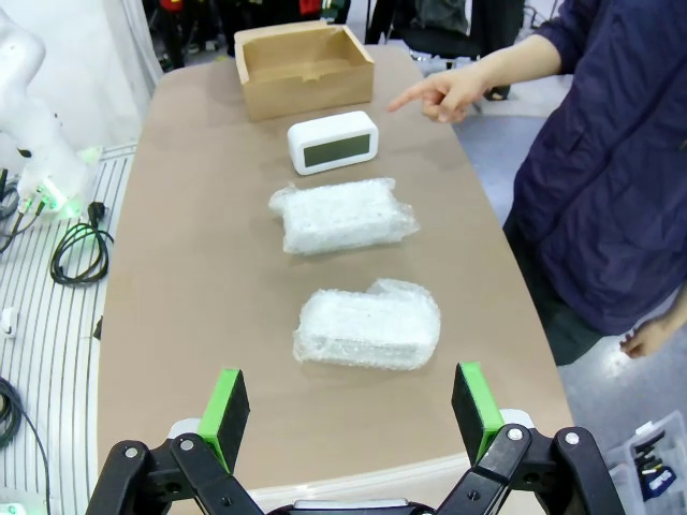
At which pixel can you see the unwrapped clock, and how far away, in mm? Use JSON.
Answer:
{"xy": [331, 143], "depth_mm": 572}

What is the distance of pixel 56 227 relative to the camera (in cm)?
71.8

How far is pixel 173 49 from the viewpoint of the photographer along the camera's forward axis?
1.813m

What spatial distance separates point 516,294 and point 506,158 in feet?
5.613

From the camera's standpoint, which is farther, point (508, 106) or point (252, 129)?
point (508, 106)

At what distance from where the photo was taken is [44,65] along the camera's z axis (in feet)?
4.267

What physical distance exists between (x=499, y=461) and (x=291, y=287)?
0.439m

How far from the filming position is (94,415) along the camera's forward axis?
522 millimetres

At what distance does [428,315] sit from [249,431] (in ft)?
0.781

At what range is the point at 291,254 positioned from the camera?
1.748 feet

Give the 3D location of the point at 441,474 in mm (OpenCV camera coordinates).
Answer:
(109, 233, 383)

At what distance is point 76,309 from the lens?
620mm

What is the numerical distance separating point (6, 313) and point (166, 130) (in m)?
0.502

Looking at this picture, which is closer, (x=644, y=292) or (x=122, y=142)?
(x=644, y=292)

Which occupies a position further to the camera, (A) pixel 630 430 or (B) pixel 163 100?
(A) pixel 630 430

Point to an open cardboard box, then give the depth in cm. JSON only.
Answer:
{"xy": [303, 67], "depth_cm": 78.5}

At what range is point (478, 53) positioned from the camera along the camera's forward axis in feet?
6.268

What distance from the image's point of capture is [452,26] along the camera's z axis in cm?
194.6

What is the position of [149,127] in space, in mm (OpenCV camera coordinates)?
(-391, -280, 690)
